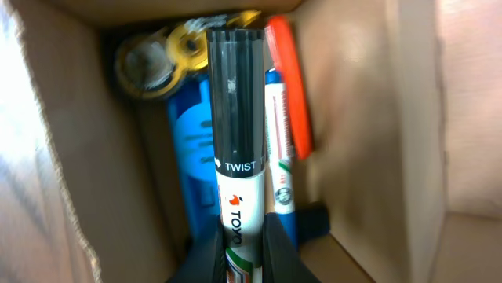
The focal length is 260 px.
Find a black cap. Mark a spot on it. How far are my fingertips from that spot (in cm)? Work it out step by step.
Where the fingertips would meet: pixel (248, 234), depth ≈ 9.5 cm
Black cap: pixel (234, 44), depth ≈ 6.2 cm
Forward = object depth - fingertip depth = 6.2 - 9.5 = -3.3 cm
Right of the fingertips ≈ -0.3 cm
Down from the fingertips ≈ -5.8 cm
Total distance = √(forward² + right² + down²) = √((-3.3)² + (-0.3)² + (-5.8)²) = 6.7 cm
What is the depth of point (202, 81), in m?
0.16
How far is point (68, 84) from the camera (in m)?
0.11
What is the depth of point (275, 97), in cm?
17.1
